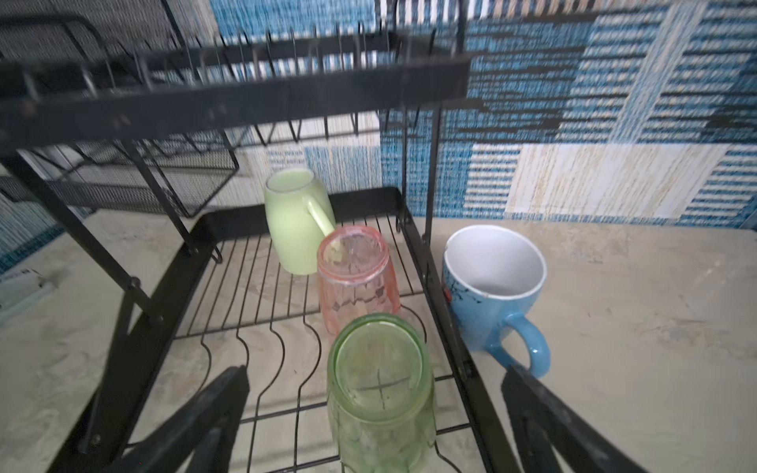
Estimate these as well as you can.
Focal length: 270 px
1. If the wrist camera rolled 180 degrees about its lens axis, on which side of the light blue mug @ <495, 265> would the pale green mug @ <298, 205> appear, right or left?
right
2. Which side of the pale green mug @ <298, 205>, right or left in the camera view, faces away from the light blue mug @ <495, 265>?
left
